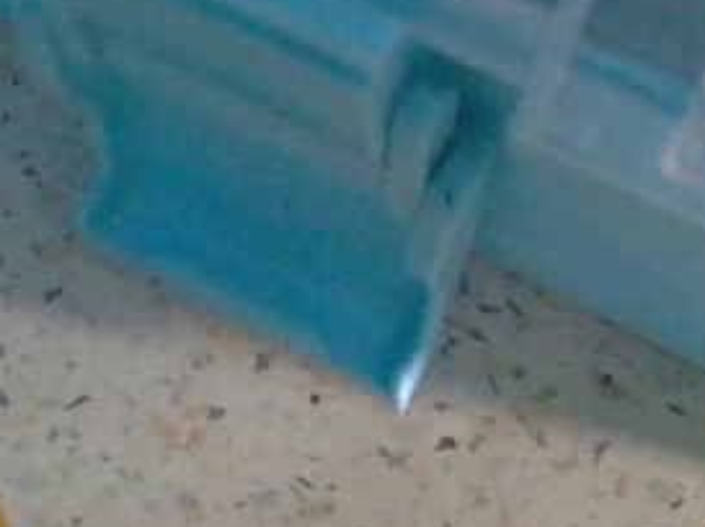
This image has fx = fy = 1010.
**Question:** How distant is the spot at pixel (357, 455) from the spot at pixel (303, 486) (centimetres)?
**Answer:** 0.8 cm

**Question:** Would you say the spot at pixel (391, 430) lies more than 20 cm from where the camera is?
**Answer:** no

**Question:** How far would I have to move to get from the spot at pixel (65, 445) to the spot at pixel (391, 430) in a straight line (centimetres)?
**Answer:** 4.1 cm

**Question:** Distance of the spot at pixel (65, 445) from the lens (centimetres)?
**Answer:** 13.6 cm

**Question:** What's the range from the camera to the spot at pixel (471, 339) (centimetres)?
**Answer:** 13.7 cm

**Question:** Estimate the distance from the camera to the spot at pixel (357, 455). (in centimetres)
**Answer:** 13.4 cm

